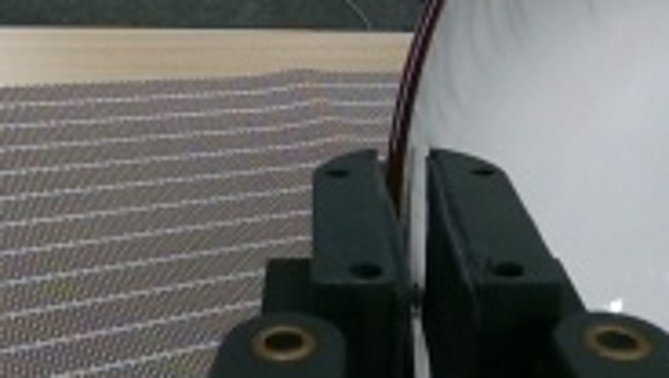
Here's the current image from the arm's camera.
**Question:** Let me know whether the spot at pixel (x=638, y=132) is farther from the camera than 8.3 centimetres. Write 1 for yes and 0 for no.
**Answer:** 1

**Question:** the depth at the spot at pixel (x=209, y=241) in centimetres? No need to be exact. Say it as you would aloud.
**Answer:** thirty centimetres

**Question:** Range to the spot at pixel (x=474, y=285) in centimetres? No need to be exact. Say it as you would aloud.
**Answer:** eight centimetres

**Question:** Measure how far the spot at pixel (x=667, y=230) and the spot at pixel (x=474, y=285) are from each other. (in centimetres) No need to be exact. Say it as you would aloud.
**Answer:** eleven centimetres

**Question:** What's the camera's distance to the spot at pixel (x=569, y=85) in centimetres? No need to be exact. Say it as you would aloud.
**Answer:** sixteen centimetres

